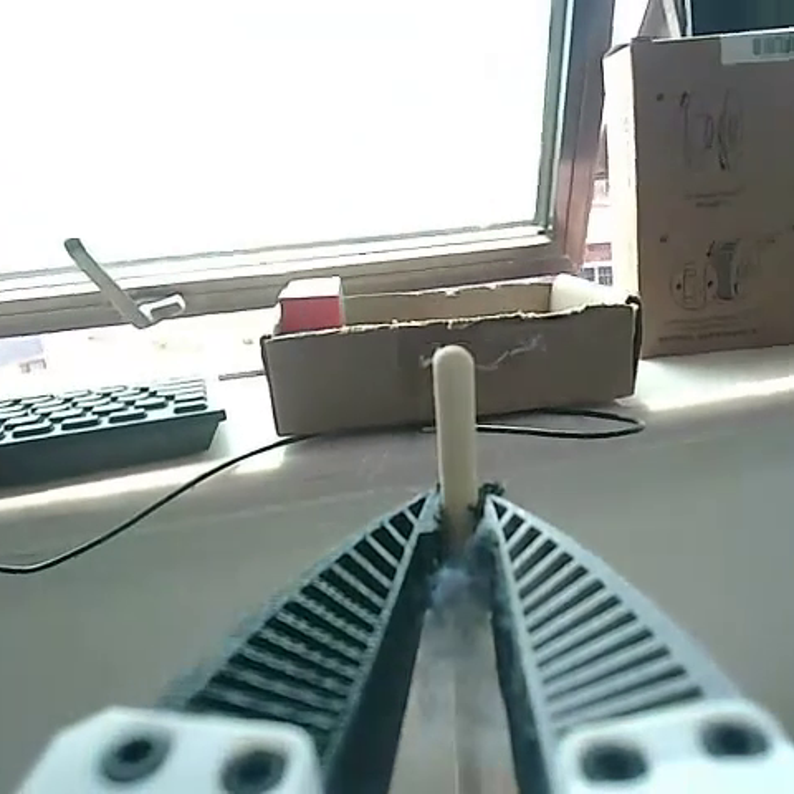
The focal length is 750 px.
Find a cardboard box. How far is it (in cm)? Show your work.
Pixel: (771, 149)
Endpoints: (768, 31), (790, 342)
Size in the image = sqrt((790 - 768)^2 + (342 - 31)^2) = 312 px
Physical size: about 18.6 cm
Depth = focal length * physical size / size in the image = 750 * 18.6 / 312 = 44.7 cm
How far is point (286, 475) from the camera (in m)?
0.347
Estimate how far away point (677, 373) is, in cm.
45.8
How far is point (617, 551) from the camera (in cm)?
43.3
